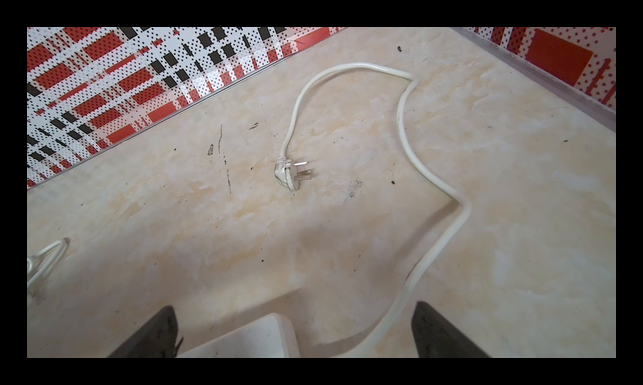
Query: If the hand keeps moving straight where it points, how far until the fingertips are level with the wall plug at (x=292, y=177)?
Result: 16.7 centimeters
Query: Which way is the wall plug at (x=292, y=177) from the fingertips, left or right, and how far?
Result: Right: 0.1 centimeters
